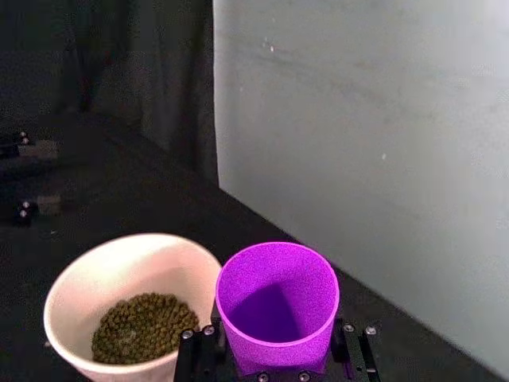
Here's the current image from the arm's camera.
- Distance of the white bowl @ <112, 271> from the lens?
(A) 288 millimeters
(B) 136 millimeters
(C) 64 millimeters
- (A) 288 millimeters
